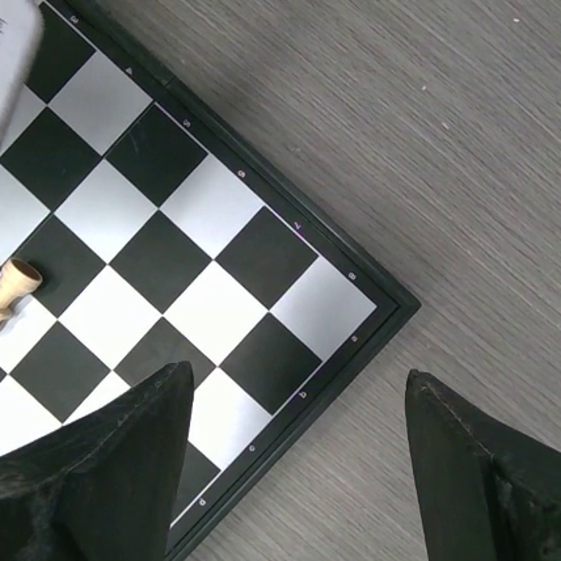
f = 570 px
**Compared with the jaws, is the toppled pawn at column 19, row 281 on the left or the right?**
Left, judging by the image.

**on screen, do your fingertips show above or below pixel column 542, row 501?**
The fingertips appear above pixel column 542, row 501 in the photo.

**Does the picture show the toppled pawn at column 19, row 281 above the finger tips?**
Yes.

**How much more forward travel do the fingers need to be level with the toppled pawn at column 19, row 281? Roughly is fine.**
9 cm forward.

